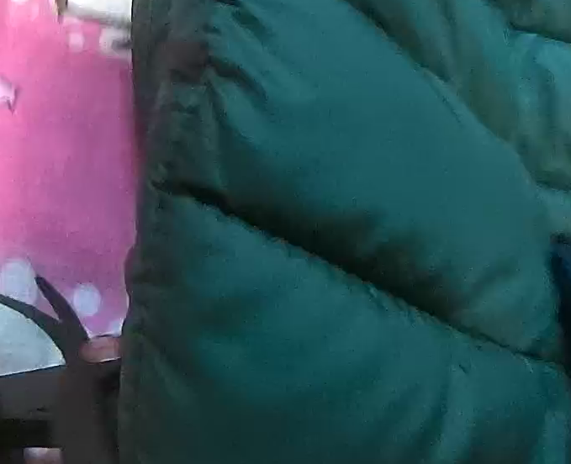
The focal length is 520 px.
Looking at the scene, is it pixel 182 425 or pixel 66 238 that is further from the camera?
pixel 66 238

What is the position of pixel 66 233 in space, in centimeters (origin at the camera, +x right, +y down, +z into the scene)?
(-5.6, 0.3, 12.4)

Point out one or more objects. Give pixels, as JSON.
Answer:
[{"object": "green puffer jacket", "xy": [403, 203]}]

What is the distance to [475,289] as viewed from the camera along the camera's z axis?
88 millimetres

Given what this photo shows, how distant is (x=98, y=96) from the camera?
14.4 centimetres

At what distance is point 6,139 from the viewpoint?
126mm

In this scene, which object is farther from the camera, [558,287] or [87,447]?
[558,287]

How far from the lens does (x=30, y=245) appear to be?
0.118 meters

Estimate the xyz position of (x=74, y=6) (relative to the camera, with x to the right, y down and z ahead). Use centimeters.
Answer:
(-7.3, -6.9, 15.0)

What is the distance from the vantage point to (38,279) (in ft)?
0.379

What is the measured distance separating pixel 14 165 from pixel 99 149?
0.025 meters

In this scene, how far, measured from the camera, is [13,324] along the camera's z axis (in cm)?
10.8

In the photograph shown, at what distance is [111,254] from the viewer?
12.7cm

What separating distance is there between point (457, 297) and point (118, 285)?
0.264ft

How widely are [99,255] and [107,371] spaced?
0.047m

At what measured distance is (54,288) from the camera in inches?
4.60

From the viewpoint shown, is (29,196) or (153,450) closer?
(153,450)
